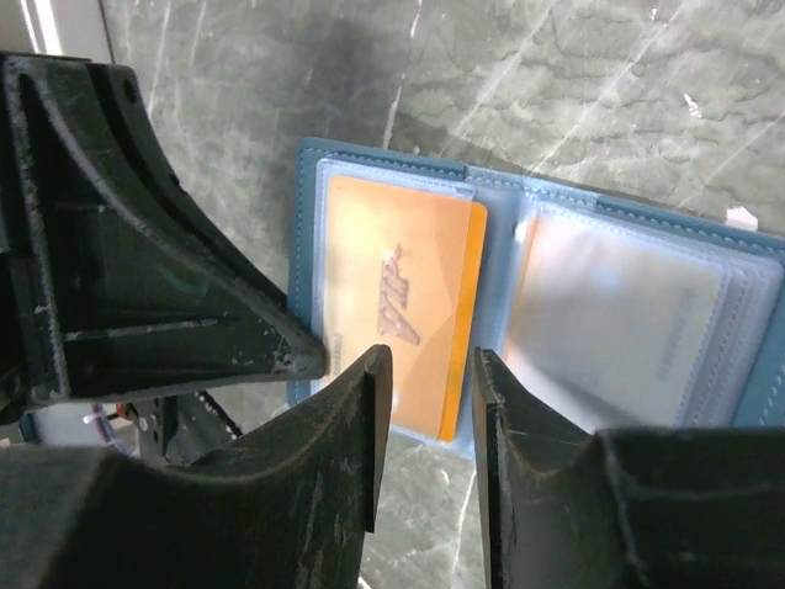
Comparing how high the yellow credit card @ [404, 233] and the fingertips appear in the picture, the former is higher.
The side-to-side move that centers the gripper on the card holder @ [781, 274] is 8.2cm to the right.
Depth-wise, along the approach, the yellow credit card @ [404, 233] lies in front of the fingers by 4.2cm.
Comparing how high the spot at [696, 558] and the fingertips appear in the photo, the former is lower.
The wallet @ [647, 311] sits 5.9cm from the gripper's fingertips.
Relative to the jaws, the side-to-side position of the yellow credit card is 0.9cm to the left.
